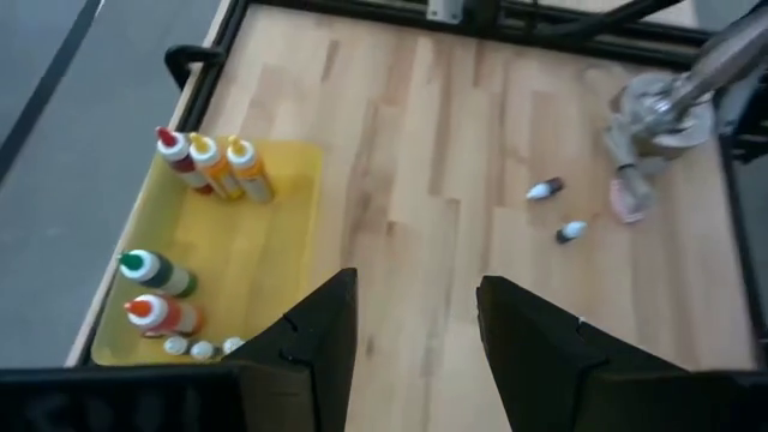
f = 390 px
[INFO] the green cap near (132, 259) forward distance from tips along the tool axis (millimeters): 221
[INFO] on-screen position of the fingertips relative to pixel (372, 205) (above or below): below
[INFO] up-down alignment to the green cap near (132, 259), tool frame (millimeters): down: 99
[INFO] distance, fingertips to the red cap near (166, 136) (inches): 15
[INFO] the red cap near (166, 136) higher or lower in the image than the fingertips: higher
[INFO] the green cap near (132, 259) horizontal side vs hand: left
